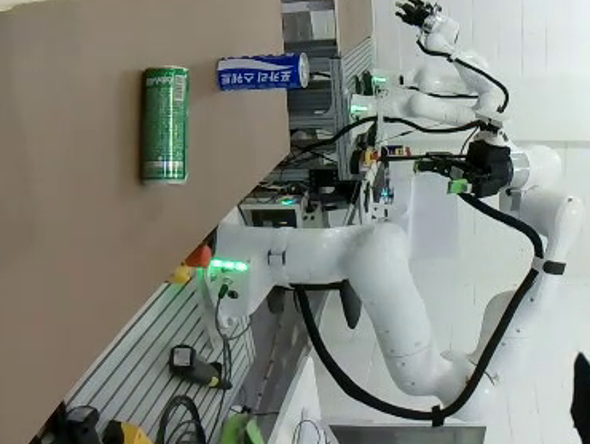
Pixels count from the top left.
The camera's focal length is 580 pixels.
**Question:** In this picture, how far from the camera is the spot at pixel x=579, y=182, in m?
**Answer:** 3.892 m from the camera.

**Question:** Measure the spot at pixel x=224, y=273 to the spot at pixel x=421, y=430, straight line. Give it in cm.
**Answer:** Straight line: 53.7 cm.

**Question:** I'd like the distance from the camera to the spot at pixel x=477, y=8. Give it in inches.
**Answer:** 144.2 in or so.

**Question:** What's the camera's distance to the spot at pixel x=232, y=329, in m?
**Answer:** Looks like 1.213 m.

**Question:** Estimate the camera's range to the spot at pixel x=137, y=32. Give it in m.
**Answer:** 0.619 m.

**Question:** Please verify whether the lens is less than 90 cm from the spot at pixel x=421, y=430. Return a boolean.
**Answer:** false

